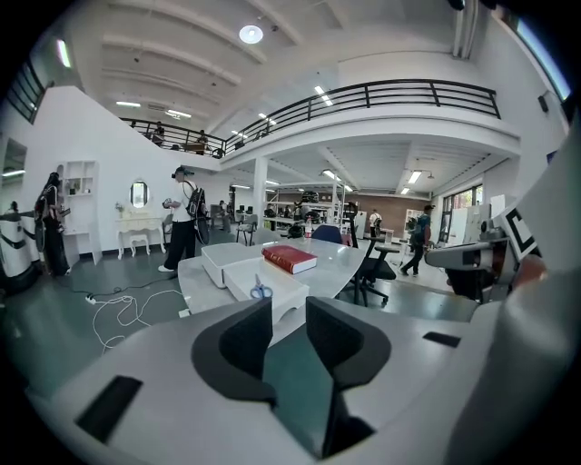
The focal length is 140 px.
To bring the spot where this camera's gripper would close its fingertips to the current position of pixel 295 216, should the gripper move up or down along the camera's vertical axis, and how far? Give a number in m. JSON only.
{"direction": "up", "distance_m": 0.409}

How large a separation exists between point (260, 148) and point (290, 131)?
1059mm

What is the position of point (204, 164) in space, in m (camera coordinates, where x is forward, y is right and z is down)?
(3.980, -2.942, -2.304)

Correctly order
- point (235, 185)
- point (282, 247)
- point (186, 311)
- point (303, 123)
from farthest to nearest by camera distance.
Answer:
point (235, 185), point (303, 123), point (186, 311), point (282, 247)

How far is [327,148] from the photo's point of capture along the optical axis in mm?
2980

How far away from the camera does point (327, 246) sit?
1113mm

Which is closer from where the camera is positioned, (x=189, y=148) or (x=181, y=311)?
(x=181, y=311)

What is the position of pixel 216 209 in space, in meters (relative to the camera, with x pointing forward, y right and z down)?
(5.126, -3.001, -0.919)

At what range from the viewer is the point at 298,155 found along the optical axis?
142.79 inches

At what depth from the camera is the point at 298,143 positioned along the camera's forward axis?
2554 mm

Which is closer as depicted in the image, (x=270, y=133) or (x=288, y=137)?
(x=288, y=137)

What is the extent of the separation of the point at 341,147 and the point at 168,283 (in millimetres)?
4203

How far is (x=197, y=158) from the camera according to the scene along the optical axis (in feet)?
12.168

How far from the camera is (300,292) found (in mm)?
375

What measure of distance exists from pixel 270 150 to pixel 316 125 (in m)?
1.283

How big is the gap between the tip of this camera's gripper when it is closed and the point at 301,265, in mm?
522

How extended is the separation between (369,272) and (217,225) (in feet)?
18.126

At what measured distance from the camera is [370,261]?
151.9 centimetres

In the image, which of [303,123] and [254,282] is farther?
[303,123]

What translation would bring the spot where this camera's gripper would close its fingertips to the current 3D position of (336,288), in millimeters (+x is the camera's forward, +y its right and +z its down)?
(387, 169, 166)

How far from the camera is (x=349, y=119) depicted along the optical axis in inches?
71.22

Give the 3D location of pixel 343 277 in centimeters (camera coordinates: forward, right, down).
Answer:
(58.6, 24.1, 20.7)

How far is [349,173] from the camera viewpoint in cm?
457.5

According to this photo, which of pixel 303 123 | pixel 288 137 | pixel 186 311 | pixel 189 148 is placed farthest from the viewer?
pixel 189 148

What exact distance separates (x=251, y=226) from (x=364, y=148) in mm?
3254

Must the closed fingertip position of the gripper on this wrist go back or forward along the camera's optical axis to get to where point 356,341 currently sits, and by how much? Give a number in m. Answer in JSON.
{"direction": "back", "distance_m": 0.053}

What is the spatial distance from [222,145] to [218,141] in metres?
0.423
